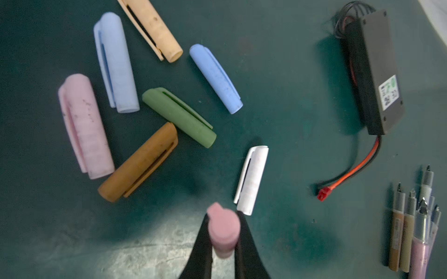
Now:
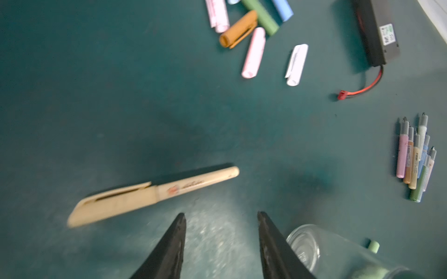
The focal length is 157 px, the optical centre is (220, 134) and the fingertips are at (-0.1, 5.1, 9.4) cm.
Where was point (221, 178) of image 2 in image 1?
out of view
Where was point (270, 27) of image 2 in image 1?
[205, 138]
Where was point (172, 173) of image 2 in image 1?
out of view
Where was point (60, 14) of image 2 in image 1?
out of view
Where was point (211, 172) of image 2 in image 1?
out of view
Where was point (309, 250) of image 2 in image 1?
out of view
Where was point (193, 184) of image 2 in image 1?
out of view
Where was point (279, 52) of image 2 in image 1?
[229, 158]
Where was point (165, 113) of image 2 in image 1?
out of view
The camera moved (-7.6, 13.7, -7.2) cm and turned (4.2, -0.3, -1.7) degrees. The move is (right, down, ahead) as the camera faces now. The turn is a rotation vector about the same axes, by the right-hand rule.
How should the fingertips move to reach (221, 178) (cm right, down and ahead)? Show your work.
Match in image 1: out of view, so can't triangulate
Estimated depth ≈ 15.6 cm
Right of the camera ≈ 0.1 cm
Down from the camera ≈ 4.1 cm
Offset = (right, down, depth) - fingertips = (0.1, 4.1, 15.6) - (-0.1, 5.1, 9.4) = (0.2, -1.0, 6.2) cm
Between the fingers? no
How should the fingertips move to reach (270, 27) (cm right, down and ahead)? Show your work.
Match in image 1: (205, 138)
Lens distortion: small
With the camera's turn undone = (205, 138) rotated by (-4.2, 0.3, 1.7) degrees = (205, 149)
Shift in y = 149 - 27 = 122 px
Pixels from centre = 149 - 134 = 15 px
Depth = (focal length * move down - pixels from centre * move ahead) / shift = (157 * 13.7 - 15 * (-7.2)) / 122 = (2150.9 - (-108)) / 122 = 2258.9 / 122 = 18.5 cm
Right of the camera ≈ 5.9 cm
Down from the camera ≈ -11.8 cm
Offset = (right, down, depth) - fingertips = (5.9, -11.8, 18.5) - (-0.1, 5.1, 9.4) = (6.0, -16.9, 9.1) cm
Between the fingers? no
